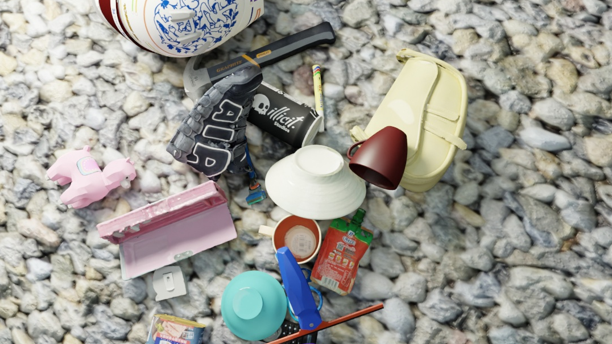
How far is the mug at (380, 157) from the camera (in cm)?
87.3
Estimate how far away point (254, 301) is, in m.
0.892
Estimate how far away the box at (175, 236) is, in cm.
95.3
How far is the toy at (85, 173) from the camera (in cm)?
101.4
